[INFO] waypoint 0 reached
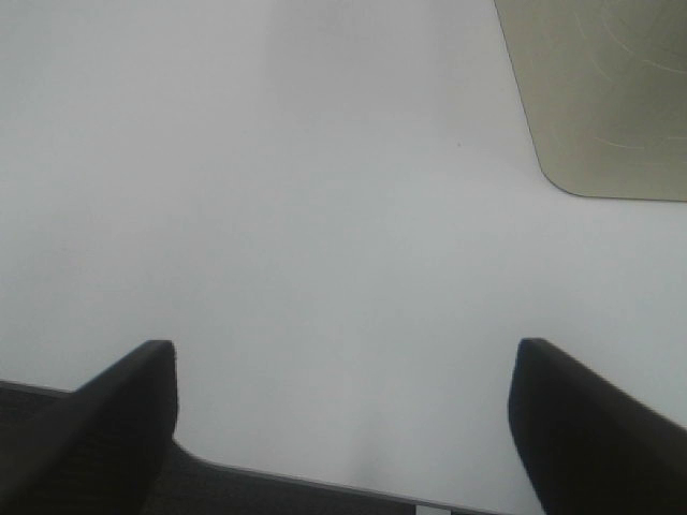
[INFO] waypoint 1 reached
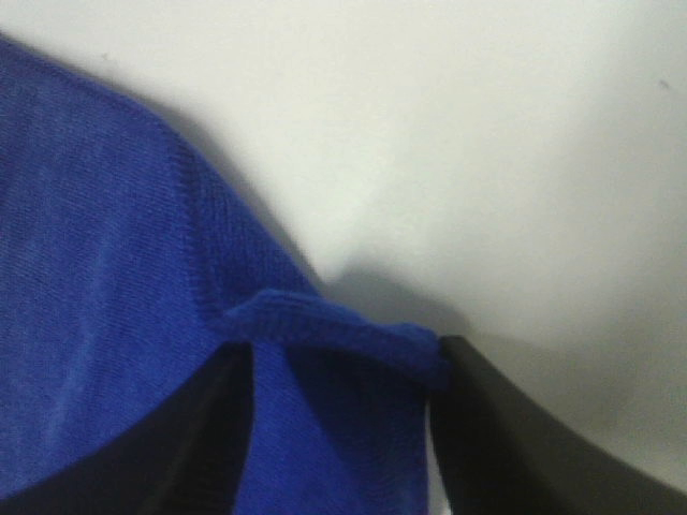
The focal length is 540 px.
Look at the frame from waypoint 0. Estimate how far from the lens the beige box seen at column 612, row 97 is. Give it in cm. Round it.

I'd say 34 cm.

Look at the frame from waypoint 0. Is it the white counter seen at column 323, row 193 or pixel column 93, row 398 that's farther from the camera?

I'd go with the white counter seen at column 323, row 193.

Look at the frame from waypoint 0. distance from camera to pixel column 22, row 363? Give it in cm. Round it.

About 32 cm from the camera.

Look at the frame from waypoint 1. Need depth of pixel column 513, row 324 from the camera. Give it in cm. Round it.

Somewhere near 12 cm.

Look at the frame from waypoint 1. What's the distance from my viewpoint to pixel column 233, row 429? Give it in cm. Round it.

Around 10 cm.

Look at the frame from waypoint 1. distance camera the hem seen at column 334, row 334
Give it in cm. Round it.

I'd estimate 11 cm.

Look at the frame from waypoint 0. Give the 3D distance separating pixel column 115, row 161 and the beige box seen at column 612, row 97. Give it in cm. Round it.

Roughly 35 cm.

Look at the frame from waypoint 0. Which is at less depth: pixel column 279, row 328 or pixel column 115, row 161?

Closer: pixel column 279, row 328

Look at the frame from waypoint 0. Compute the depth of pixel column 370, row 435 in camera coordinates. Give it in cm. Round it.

Its depth is about 31 cm.

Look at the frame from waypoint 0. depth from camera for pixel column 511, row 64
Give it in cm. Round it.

About 49 cm from the camera.

